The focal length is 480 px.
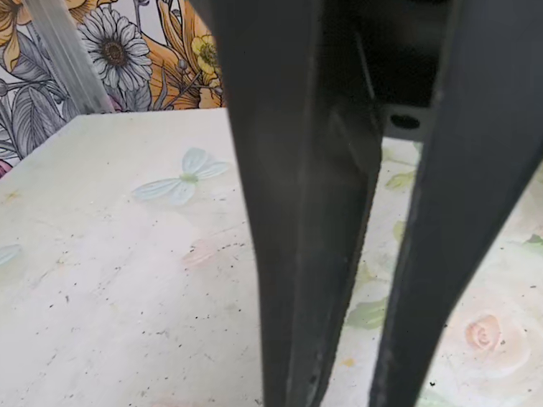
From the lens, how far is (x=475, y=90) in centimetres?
6.9

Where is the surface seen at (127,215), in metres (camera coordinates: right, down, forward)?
(-0.157, 0.017, 0.570)

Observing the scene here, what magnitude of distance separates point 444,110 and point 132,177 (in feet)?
1.966

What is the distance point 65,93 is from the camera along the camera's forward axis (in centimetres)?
89.8

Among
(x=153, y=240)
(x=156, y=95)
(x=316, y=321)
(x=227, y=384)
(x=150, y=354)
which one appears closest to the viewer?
(x=316, y=321)

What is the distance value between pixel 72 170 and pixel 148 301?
0.317m

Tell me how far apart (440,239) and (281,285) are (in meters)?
0.028

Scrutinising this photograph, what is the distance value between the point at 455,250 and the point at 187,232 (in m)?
0.456

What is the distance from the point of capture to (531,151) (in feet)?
0.220

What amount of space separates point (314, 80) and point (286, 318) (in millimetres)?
38

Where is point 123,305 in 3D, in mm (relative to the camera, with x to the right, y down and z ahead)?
(-130, 88, 447)

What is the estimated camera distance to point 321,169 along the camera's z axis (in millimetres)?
86

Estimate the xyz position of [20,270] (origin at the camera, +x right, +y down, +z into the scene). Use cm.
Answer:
(-25.5, 6.9, 53.5)

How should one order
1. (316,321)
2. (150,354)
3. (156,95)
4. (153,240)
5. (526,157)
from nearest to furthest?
1. (526,157)
2. (316,321)
3. (150,354)
4. (153,240)
5. (156,95)

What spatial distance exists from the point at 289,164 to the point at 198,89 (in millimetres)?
790

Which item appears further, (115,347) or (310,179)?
(115,347)

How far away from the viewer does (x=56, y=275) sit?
1.682 ft

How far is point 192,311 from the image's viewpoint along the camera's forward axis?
1.372 ft

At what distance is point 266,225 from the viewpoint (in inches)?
3.33

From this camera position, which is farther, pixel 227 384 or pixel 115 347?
pixel 115 347

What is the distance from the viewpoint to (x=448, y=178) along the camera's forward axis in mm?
71

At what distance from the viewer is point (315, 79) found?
80 mm

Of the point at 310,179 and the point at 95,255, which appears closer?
the point at 310,179
